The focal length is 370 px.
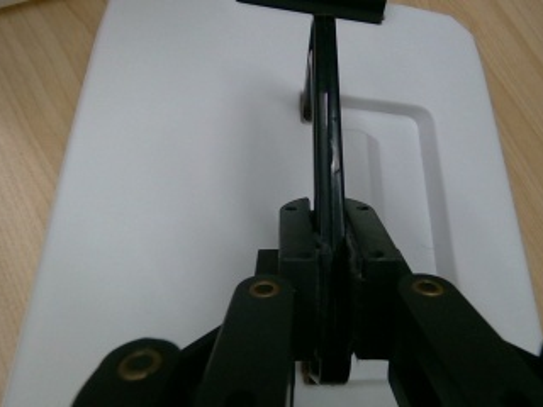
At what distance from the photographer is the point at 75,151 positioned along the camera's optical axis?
5.70 inches

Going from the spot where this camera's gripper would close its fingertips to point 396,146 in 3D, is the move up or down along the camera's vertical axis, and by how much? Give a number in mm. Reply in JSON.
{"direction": "up", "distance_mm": 33}

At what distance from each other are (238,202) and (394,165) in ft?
0.240

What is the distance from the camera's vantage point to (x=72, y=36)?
0.182 meters

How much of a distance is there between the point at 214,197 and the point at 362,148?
0.227 feet

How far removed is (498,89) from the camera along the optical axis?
0.685 feet

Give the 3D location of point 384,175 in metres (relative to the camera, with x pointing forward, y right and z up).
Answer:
(0.163, 0.051, 0.013)

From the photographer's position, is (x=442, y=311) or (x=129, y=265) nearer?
(x=442, y=311)

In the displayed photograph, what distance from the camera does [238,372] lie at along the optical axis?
0.053 m

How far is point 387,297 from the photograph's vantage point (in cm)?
7.5

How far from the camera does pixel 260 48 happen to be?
16.6cm

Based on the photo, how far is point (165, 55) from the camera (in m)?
0.157

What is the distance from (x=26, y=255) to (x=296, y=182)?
4.53 inches

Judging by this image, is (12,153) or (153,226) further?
(12,153)

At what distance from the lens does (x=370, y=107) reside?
0.166 m

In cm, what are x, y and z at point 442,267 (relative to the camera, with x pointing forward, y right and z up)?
(15.5, 7.4, -2.8)

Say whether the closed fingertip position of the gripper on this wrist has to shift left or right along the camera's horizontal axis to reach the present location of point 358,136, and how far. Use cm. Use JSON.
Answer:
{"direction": "right", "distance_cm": 2.4}

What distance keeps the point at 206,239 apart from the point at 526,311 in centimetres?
13.9

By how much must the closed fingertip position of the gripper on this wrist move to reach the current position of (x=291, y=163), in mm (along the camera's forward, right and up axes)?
(45, -7, 23)

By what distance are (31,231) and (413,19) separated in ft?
0.652

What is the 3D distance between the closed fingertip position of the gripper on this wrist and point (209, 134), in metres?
0.068

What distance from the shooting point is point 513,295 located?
0.498 ft

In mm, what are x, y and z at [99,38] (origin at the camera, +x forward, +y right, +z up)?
(156, -71, 68)

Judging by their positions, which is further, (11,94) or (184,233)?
(11,94)

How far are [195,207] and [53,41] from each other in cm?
11.3

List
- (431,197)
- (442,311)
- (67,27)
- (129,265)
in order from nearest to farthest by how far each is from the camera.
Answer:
(442,311), (129,265), (431,197), (67,27)

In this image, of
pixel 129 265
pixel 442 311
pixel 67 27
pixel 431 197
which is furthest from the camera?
pixel 67 27
